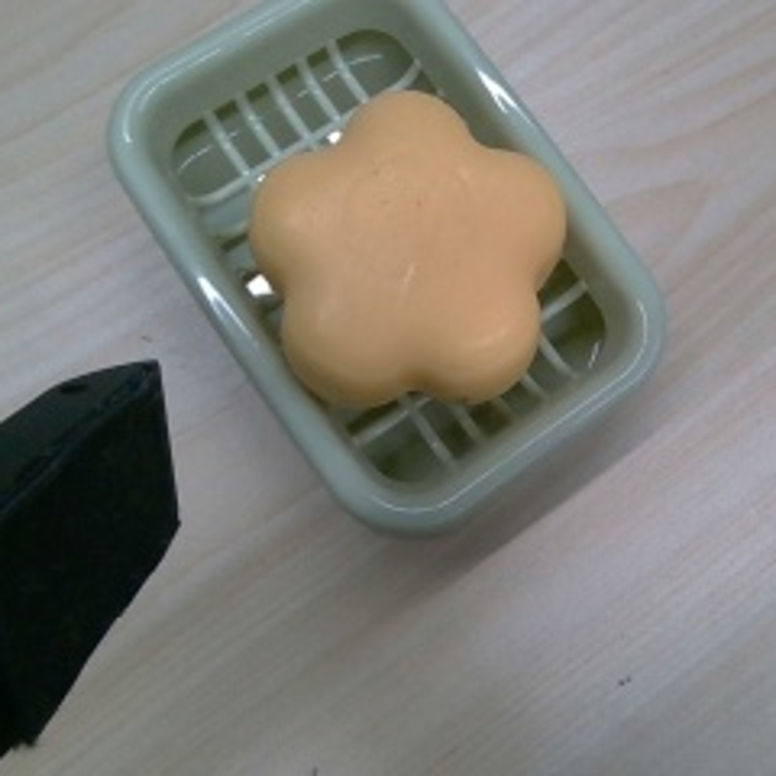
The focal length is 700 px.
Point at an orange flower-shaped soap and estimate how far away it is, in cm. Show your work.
Pixel: (405, 247)
Edge pixels: (253, 250), (560, 250)
Size in the image = 560 - 253 = 307 px
Physical size ≈ 6.1 cm
Distance = focal length · physical size / size in the image = 700 · 6.1 / 307 = 13.9 cm
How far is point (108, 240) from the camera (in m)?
0.181
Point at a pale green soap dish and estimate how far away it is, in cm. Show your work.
Pixel: (619, 308)
Edge pixels: (230, 348), (537, 127)
Size in the image = √((537 - 230)² + (348 - 127)²) = 378 px
Physical size ≈ 8.4 cm
Distance = focal length · physical size / size in the image = 700 · 8.4 / 378 = 15.6 cm
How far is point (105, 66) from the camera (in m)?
0.188
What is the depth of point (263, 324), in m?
0.148
